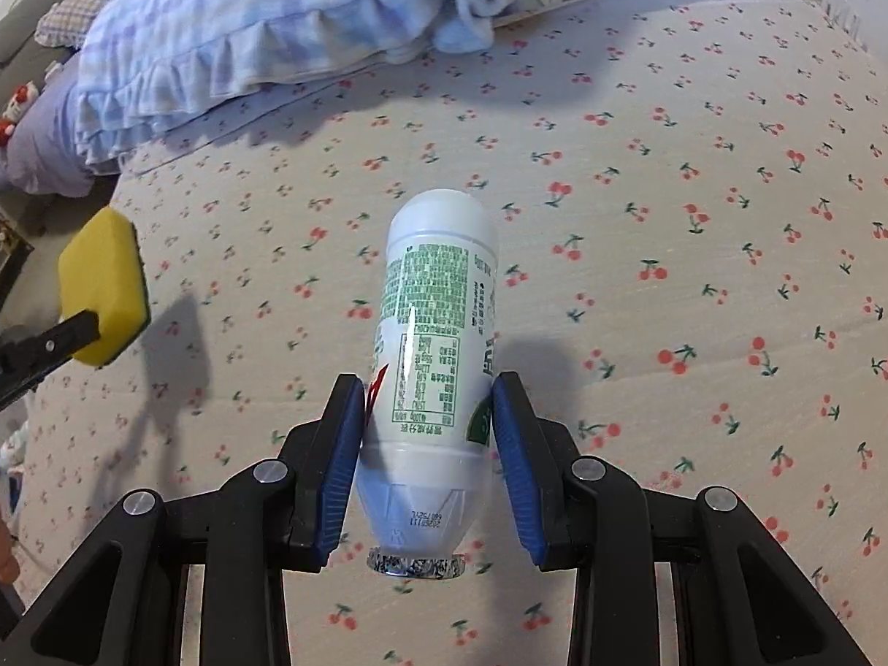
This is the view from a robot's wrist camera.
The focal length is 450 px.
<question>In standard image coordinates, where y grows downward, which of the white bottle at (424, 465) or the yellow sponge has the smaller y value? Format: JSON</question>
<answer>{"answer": "the yellow sponge"}</answer>
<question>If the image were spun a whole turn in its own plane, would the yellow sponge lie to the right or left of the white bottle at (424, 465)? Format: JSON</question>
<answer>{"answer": "left"}</answer>
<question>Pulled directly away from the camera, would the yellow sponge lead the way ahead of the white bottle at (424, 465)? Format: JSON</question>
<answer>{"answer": "yes"}</answer>
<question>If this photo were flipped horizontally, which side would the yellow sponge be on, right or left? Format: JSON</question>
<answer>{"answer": "right"}</answer>
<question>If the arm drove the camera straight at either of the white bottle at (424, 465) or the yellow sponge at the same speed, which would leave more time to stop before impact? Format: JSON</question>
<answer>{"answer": "the yellow sponge"}</answer>
